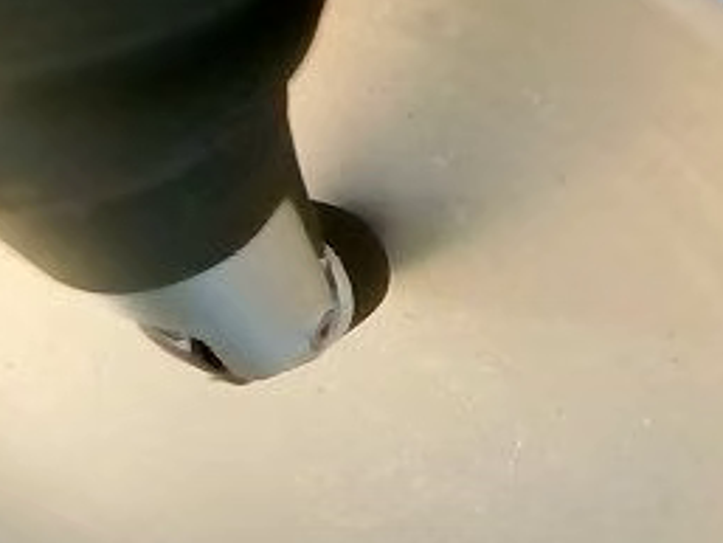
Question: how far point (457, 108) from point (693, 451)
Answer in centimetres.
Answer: 5.8 cm.

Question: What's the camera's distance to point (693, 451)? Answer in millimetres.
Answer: 116 mm.

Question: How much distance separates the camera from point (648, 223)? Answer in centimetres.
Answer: 9.5 cm.

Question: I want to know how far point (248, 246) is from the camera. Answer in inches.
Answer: 2.9 in.

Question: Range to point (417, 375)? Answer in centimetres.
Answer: 12.9 cm.

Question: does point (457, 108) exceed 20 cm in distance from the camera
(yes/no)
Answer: No.

